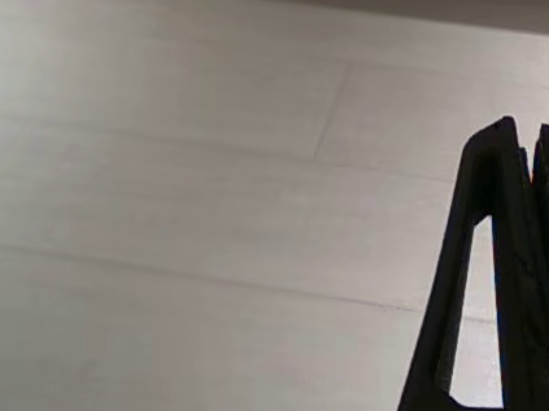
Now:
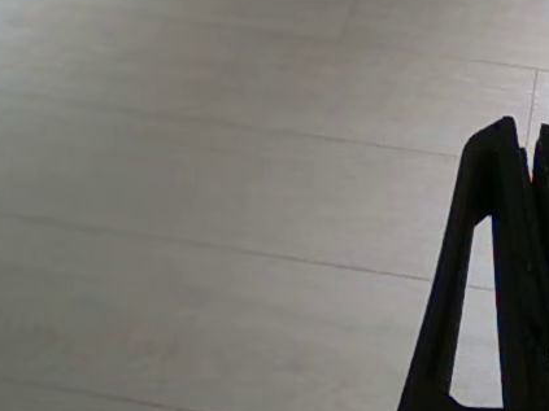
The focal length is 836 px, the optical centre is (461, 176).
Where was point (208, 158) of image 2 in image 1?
[153, 323]
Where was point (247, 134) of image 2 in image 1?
[201, 287]
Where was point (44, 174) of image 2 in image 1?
out of view
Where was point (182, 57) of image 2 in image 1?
[129, 184]
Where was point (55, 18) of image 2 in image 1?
out of view
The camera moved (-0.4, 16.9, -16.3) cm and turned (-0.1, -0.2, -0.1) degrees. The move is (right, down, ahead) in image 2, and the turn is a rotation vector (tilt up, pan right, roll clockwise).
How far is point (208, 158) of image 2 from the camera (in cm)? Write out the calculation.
Same point in image 1: (153, 323)
Lens distortion: small
With the camera's turn undone = (153, 323) rotated by (0.1, 0.2, 0.1) degrees = (156, 321)
Disparity in y = 321 − 158 = 163 px
Pixels from centre = 321 − 176 = 145 px
Depth = (focal length × move down − pixels from centre × move ahead) ÷ disparity = (836 × 16.9 − 145 × (-16.3)) ÷ 163 = (14128.4 − (-2363.5)) ÷ 163 = 16491.9 ÷ 163 = 101.2 cm
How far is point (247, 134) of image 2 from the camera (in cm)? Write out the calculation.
Same point in image 1: (201, 287)
Lens distortion: small
With the camera's turn undone = (201, 287) rotated by (0.1, 0.2, 0.1) degrees = (204, 285)
Disparity in y = 285 − 134 = 151 px
Pixels from centre = 285 − 176 = 109 px
Depth = (focal length × move down − pixels from centre × move ahead) ÷ disparity = (836 × 16.9 − 109 × (-16.3)) ÷ 151 = (14128.4 − (-1776.7)) ÷ 151 = 15905.1 ÷ 151 = 105.3 cm
